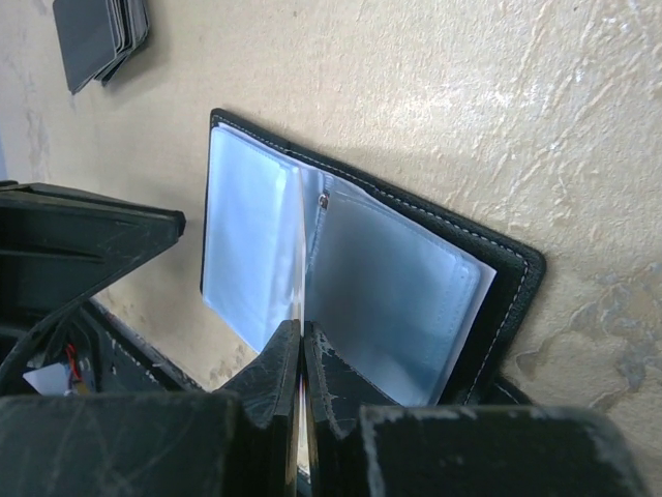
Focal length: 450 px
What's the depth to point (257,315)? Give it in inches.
around 8.0 in
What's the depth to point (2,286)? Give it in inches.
around 7.8 in
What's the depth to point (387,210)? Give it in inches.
around 5.8 in
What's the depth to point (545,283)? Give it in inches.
around 4.8 in
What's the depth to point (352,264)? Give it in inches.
around 6.3 in
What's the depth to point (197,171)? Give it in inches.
around 9.3 in
